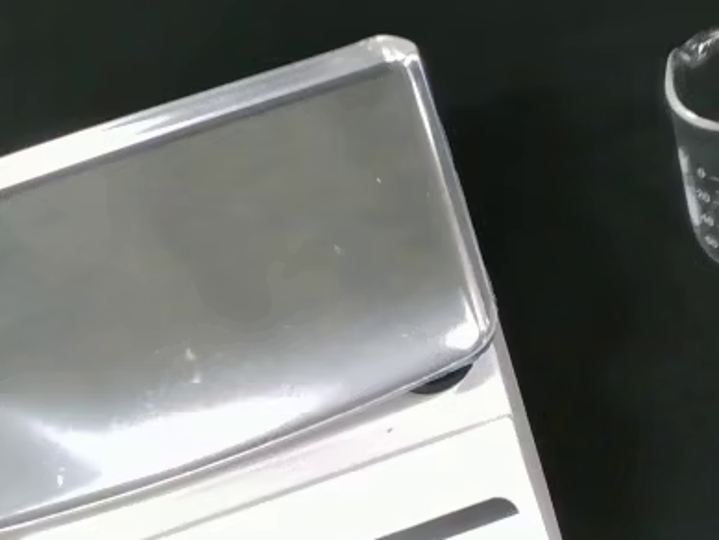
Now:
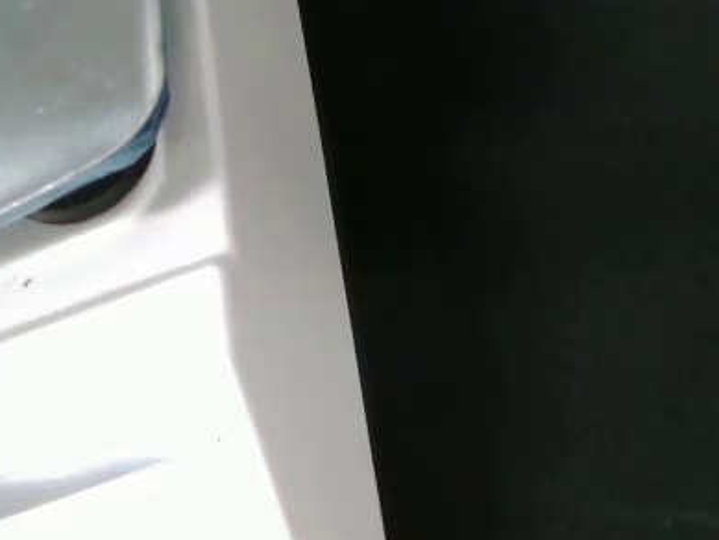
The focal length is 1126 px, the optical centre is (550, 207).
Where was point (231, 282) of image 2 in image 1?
[515, 427]
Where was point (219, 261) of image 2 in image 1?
[509, 416]
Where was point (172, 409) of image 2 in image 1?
[487, 497]
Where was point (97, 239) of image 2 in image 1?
[435, 405]
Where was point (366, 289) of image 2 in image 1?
[543, 457]
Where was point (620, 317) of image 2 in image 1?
[707, 473]
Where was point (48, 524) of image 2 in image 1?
out of view
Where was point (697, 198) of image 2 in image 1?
out of view
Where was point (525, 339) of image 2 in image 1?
[649, 486]
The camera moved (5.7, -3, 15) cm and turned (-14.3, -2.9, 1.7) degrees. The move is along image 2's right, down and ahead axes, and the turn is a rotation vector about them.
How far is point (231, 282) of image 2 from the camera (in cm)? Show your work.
Match in image 1: (515, 427)
Lens distortion: small
With the camera's turn undone = (515, 427) rotated by (14.3, 2.9, -1.7) degrees = (575, 143)
Disparity in x = 575 - 231 = 344 px
Pixels from centre = 575 - 550 = 25 px
Depth = (focal length * move right - pixels from centre * move ahead) / disparity = (1126 * 5.7 - 25 * 15) / 344 = (6418.2 - 375) / 344 = 6043.2 / 344 = 17.6 cm
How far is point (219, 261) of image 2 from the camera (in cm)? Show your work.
Match in image 1: (509, 416)
Lens distortion: small
With the camera's turn undone = (509, 416) rotated by (14.3, 2.9, -1.7) degrees = (568, 133)
Disparity in x = 568 - 219 = 349 px
Pixels from centre = 568 - 550 = 18 px
Depth = (focal length * move right - pixels from centre * move ahead) / disparity = (1126 * 5.7 - 18 * 15) / 349 = (6418.2 - 270) / 349 = 6148.2 / 349 = 17.6 cm
